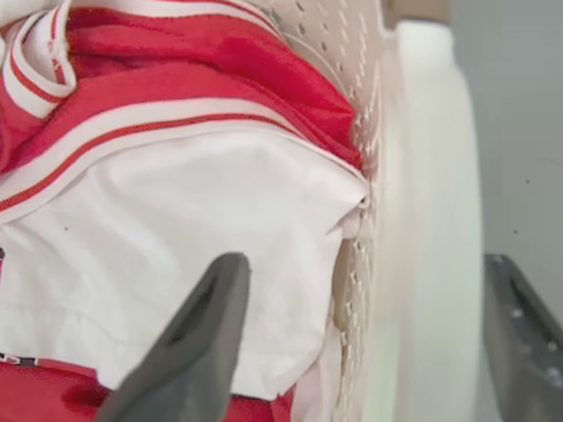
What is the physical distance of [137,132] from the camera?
0.714 ft

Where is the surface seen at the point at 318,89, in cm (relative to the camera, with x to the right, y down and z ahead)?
(1.5, -4.8, 22.4)

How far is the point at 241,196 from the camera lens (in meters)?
0.220

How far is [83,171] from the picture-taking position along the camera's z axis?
22.5 centimetres

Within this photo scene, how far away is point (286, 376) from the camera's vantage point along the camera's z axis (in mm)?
222

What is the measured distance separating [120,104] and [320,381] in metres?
0.129

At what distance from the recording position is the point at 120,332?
0.223 m

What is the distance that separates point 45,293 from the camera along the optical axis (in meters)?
0.230

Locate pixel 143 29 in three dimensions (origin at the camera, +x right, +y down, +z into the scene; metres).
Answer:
(-0.052, -0.069, 0.227)

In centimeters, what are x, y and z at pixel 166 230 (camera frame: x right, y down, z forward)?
(-4.3, 0.7, 22.4)

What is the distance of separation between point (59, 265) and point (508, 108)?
0.632 ft

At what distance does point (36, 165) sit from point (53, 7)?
0.063 meters

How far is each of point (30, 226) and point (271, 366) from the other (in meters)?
0.109

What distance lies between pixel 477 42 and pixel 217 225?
133mm

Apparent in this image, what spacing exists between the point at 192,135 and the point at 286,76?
4.3 cm

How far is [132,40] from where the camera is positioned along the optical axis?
0.225m

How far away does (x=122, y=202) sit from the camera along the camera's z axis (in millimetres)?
224

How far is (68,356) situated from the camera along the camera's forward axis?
0.225 meters
